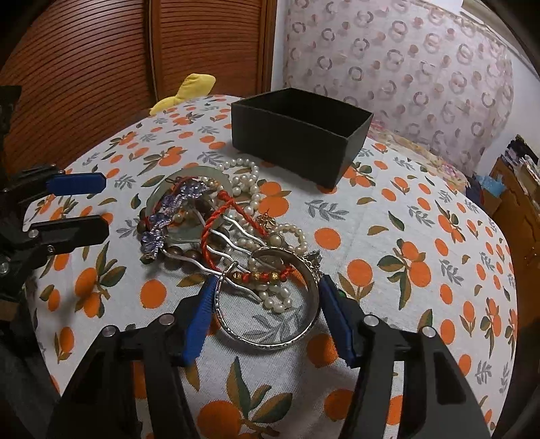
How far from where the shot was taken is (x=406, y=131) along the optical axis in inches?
59.26

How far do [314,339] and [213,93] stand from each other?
1.120 metres

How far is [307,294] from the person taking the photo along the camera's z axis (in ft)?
0.418

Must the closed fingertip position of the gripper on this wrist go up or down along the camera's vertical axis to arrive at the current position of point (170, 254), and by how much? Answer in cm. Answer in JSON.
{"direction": "up", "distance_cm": 1.9}

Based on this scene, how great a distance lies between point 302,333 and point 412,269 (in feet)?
0.356

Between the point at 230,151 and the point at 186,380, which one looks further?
the point at 230,151

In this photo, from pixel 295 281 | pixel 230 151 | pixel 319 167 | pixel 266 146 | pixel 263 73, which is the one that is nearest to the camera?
pixel 295 281

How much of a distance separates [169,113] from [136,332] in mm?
394

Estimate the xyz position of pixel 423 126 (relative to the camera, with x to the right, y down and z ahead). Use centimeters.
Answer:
(142.8, -93.3, 135.2)

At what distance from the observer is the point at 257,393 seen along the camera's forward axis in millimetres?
87

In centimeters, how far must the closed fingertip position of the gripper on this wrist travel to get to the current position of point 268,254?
2.0

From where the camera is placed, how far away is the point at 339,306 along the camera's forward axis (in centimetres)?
8.8

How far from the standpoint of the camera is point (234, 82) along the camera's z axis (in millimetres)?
940

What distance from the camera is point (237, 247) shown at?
0.135 meters

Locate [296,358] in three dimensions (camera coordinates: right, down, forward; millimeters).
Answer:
(16, 74, 101)

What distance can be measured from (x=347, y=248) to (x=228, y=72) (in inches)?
44.77

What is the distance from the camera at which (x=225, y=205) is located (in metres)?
0.130

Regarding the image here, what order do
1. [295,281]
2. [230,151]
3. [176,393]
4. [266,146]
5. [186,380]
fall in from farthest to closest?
[230,151], [266,146], [295,281], [186,380], [176,393]

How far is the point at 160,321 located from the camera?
72 millimetres

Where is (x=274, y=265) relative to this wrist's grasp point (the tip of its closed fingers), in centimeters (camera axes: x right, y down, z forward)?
(0.2, -1.3, 0.1)

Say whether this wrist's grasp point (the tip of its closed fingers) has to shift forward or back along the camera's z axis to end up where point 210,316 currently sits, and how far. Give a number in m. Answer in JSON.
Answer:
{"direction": "back", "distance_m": 0.033}

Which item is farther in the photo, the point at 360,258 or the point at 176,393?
the point at 360,258

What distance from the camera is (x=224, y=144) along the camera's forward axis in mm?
240

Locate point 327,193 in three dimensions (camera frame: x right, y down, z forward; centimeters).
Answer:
(5.6, -3.3, 19.0)

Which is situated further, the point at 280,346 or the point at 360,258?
the point at 360,258

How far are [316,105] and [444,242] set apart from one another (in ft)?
0.784

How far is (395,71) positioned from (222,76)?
59.71 inches
